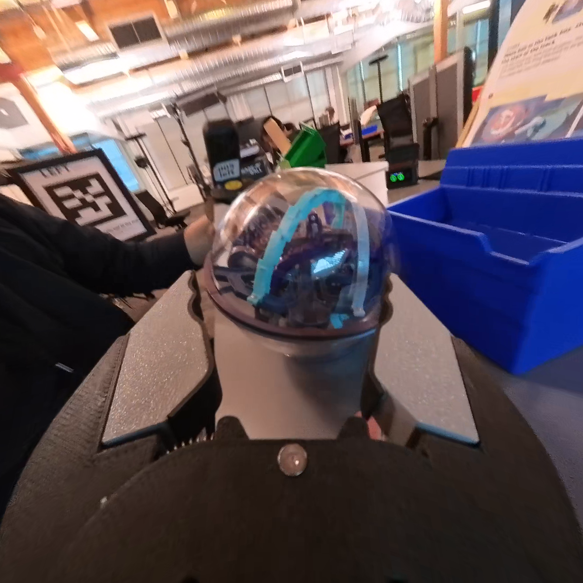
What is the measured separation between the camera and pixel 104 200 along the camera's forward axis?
2.583 feet

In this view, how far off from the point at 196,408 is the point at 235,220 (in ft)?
0.431

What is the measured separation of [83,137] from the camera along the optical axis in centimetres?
496.4

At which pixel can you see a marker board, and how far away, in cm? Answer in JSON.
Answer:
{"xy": [85, 196], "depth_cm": 76.2}

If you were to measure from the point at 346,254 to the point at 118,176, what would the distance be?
3.169 feet

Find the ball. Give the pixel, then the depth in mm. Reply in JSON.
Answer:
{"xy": [300, 261], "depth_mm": 146}

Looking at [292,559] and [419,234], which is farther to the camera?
[419,234]

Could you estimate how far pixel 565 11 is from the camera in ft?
0.942

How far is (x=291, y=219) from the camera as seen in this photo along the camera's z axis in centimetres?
15.0

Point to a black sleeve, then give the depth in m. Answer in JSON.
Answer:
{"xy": [155, 260], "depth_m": 0.474}

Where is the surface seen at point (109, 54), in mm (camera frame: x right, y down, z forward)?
(-2546, -3309, 3415)

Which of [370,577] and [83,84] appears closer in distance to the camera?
[370,577]

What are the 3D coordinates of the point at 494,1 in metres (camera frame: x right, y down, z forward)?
(0.425, -0.608, 0.512)

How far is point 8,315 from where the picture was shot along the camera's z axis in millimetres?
269

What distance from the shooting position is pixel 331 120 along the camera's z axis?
4.116m

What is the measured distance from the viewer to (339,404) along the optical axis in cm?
18.6

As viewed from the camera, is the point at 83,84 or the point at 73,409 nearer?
the point at 73,409

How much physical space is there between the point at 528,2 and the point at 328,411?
57.6cm

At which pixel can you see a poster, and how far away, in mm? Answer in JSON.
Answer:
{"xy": [536, 79], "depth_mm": 308}

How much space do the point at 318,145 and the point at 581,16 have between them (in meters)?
1.135

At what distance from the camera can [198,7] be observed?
3.868 metres
